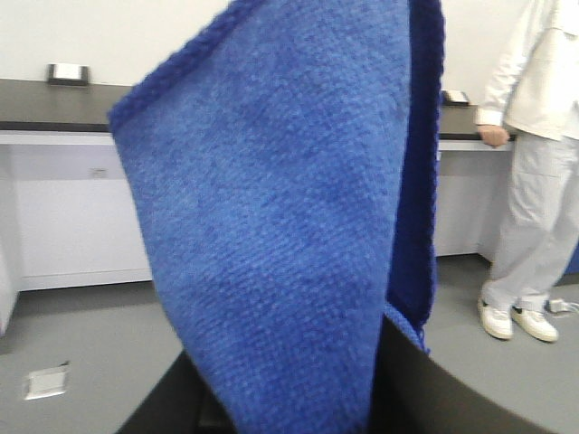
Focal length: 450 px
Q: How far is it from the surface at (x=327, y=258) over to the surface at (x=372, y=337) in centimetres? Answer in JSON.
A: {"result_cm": 1.6}
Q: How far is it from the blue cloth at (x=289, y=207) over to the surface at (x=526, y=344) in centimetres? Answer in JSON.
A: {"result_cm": 201.5}
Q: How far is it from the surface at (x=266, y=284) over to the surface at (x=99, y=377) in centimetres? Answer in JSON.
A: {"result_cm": 152.5}
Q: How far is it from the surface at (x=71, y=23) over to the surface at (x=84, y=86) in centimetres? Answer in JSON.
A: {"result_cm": 24.2}
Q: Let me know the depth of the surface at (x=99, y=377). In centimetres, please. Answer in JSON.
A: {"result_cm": 138.4}
